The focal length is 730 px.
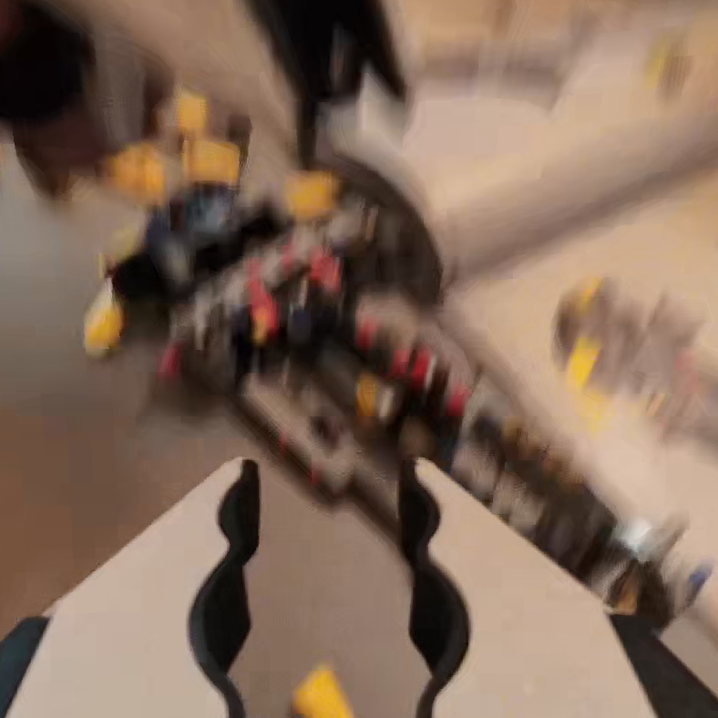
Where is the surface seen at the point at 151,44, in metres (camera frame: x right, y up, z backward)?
(-0.032, 0.045, -0.127)

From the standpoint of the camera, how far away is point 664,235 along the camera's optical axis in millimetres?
334

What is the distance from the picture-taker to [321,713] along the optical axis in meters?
0.20

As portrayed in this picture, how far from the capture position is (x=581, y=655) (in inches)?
3.23

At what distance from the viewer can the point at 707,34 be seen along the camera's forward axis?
36.2cm

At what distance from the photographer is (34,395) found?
26.8 cm

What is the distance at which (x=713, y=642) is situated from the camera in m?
0.23

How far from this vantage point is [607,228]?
0.33m

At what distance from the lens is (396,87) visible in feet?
0.45

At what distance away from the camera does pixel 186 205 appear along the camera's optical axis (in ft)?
0.96
